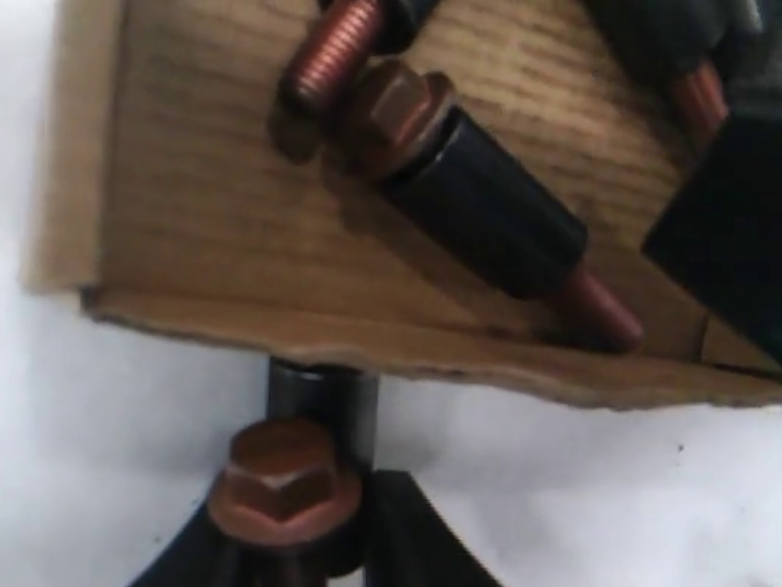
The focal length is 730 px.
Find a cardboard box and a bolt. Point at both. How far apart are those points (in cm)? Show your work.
Cardboard box: pixel (188, 238), depth ≈ 11.1 cm
Bolt: pixel (284, 500), depth ≈ 9.3 cm
Difference in the image plane ≈ 3.8 cm
Depth difference = 11.1 − 9.3 = 1.8 cm
Total distance = √(difference in the image plane² + depth difference²) = √(3.8² + 1.8²) = 4.2 cm
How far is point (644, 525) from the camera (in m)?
0.155
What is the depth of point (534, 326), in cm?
14.0
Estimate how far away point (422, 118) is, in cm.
11.2
